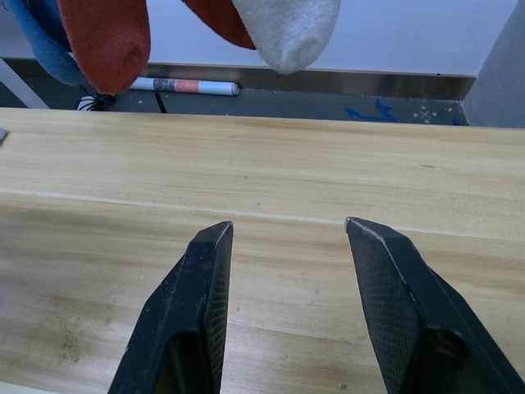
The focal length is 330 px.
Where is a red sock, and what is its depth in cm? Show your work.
Position in the image: (108, 30)
Opposite edges: (71, 47), (149, 47)
Size in pixels = 149 − 71 = 78 px
Real size ≈ 6.4 cm
Distance = focal length × real size / size in pixels = 330 × 6.4 / 78 = 27.1 cm
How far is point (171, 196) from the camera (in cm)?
28.6
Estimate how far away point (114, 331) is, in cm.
23.0
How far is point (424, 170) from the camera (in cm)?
27.6
